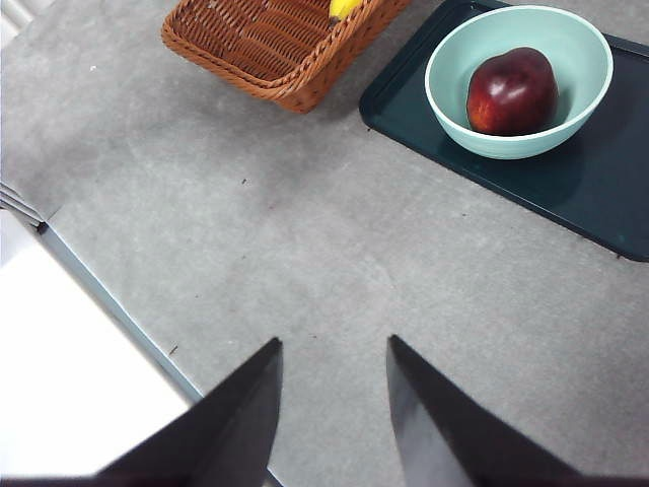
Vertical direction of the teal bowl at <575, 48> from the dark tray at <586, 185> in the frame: up
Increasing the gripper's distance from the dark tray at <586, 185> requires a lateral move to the left.
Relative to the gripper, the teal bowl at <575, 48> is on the right.
